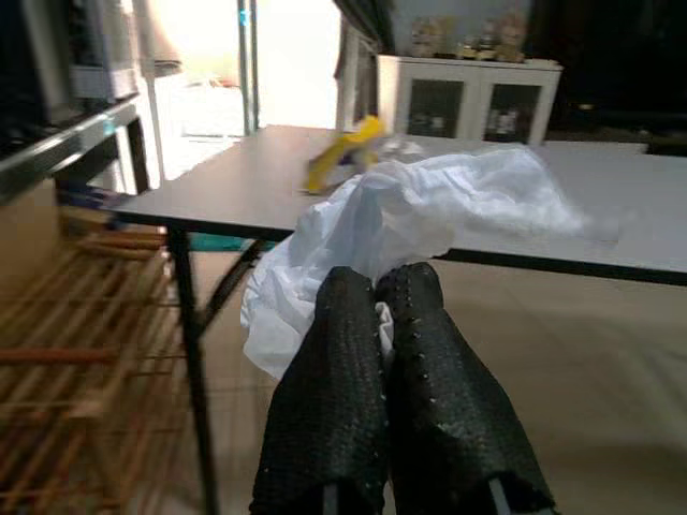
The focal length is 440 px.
Measured from the camera, the crumpled white plastic bag at pixel (430, 220) is 3.9 inches away.
A string stretched from the spot at pixel (49, 41) to the crumpled white plastic bag at pixel (430, 220) would measure 44.3 inches.
The z-distance from the camera to the spot at pixel (355, 185) is 4.5 inches.
Measured from the camera, the spot at pixel (64, 152) is 37.1 inches away.
